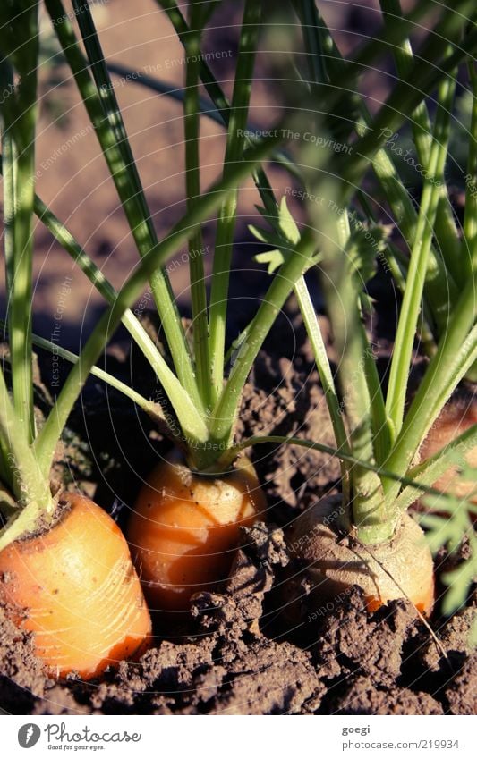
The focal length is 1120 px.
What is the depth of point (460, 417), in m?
0.315
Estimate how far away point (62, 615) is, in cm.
28.0
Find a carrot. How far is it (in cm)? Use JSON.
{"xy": [190, 528], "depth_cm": 29.7}
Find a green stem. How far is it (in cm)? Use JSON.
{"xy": [191, 202], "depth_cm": 28.2}
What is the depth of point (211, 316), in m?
0.294
